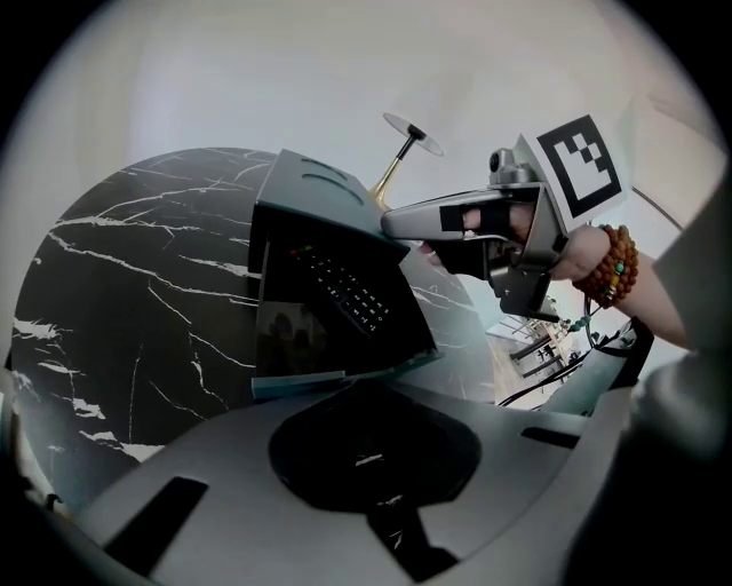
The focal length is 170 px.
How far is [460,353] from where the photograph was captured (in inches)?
9.03

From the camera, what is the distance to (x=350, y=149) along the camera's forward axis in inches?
18.69

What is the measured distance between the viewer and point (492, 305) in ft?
4.106

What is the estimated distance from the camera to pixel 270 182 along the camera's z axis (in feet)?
0.400

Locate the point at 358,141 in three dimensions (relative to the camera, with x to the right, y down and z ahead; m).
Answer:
(-0.025, -0.510, 0.458)

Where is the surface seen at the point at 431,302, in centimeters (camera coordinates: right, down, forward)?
(10.9, 1.2, 27.6)

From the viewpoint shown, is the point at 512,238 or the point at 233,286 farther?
the point at 233,286

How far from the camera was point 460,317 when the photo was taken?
0.303 meters

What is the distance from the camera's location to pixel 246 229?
0.552ft

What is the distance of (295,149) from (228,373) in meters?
0.657

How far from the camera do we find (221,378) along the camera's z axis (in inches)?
3.20

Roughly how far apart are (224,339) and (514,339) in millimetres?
4689

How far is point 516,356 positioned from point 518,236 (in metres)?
3.895

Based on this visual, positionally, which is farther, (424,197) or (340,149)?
(424,197)

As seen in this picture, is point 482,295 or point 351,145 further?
point 482,295

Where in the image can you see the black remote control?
[337,290]

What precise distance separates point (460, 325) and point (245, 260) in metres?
0.328

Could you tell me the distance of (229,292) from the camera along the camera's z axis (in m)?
0.117
